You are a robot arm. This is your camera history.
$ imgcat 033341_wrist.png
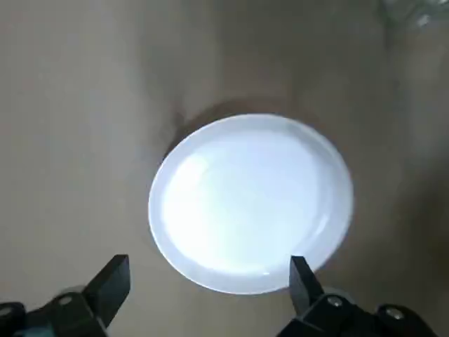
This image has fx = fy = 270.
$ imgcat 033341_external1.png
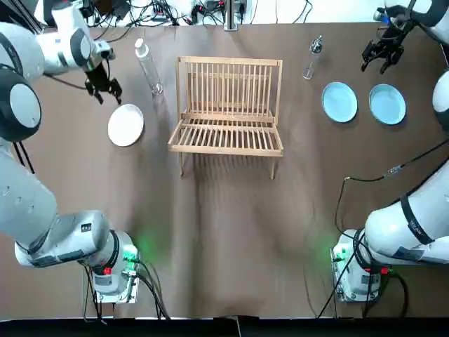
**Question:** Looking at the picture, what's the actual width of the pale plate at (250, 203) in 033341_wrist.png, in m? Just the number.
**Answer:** 0.192

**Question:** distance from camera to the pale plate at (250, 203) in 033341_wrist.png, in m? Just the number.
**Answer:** 0.267

